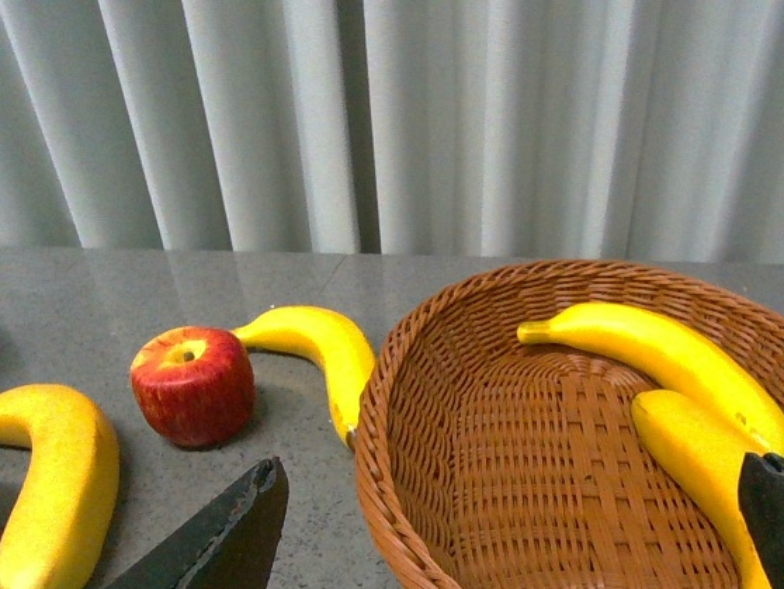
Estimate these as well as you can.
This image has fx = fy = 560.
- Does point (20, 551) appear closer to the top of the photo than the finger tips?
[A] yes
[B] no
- B
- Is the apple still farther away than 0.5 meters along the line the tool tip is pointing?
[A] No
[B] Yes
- A
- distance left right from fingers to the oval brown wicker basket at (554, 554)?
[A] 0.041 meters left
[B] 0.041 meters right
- B
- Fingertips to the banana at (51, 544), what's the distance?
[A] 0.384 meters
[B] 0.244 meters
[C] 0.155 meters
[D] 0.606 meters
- B
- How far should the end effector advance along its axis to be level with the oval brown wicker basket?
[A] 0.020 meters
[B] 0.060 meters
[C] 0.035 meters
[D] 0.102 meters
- D
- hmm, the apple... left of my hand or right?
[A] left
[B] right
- A
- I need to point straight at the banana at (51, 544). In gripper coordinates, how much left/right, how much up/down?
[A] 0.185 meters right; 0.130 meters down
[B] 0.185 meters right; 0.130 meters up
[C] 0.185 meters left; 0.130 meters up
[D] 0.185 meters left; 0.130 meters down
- D
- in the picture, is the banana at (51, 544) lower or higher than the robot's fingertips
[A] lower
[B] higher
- A
